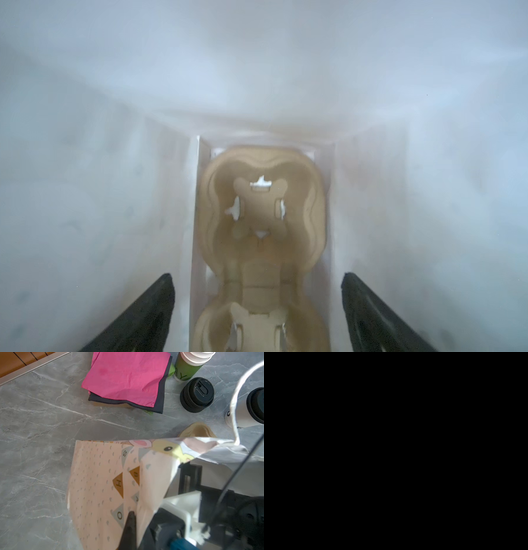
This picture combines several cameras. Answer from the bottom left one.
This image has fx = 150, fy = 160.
[INFO] sensor-to-takeout coffee at [255, 410] distance (cm): 33.8
[INFO] range to the surface at [226, 536] (cm): 15.8
[INFO] est. distance the takeout coffee at [255, 410] to the surface at [29, 484] (cm): 60.9
[INFO] the surface at [12, 498] distance to camera (cm): 40.5
[INFO] the surface at [118, 393] depth (cm): 39.2
